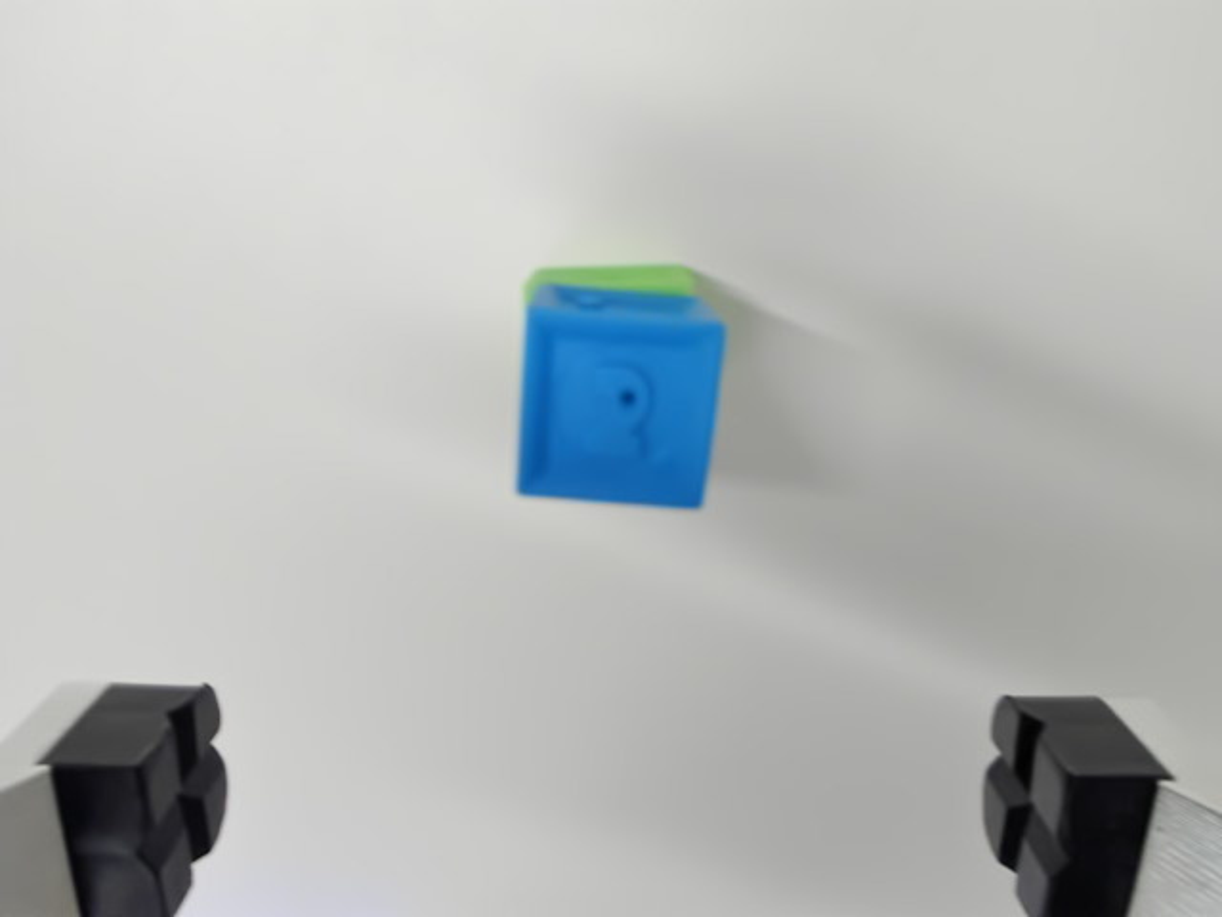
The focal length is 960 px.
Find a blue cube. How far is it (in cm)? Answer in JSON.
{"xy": [621, 377], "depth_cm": 26.1}
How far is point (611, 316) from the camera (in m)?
0.258
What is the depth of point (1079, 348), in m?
0.362
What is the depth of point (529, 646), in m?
0.398
